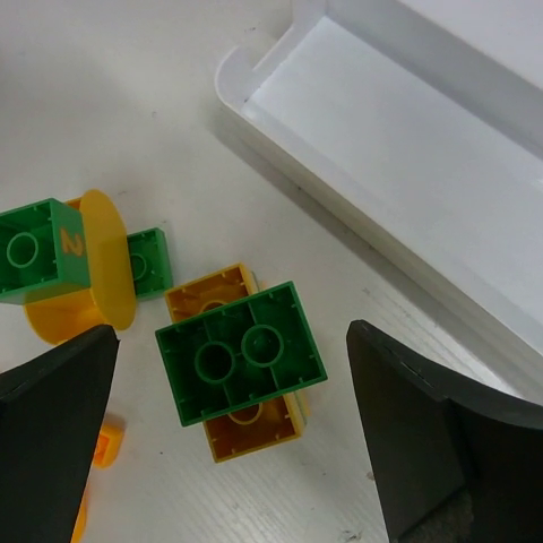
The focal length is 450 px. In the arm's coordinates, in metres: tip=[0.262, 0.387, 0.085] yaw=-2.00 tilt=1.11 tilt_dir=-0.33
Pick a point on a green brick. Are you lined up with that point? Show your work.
Green brick: at (242, 353)
Where the gripper would land if lowered straight down: (231, 332)
Error right in the picture: about 0.006 m
Error up in the picture: about -0.007 m
Picture right, in the arm's axes = (cos(yaw), sin(yaw)) = (cos(-2.00), sin(-2.00)) = (-0.416, -0.909)
Picture up, in the arm's axes = (-sin(yaw), cos(yaw)) = (0.909, -0.416)
Move = error right * picture right + error up * picture up = 0.006 * (-0.416, -0.909) + (-0.007) * (0.909, -0.416) = (-0.009, -0.003) m
Target = tip + move = (0.262, 0.387) + (-0.009, -0.003) = (0.253, 0.384) m
Distance to move = sqrt((-0.009)^2 + (-0.003)^2) = 0.009 m
Lined up (within 0.02 m)? 0.009 < 0.02, so yes
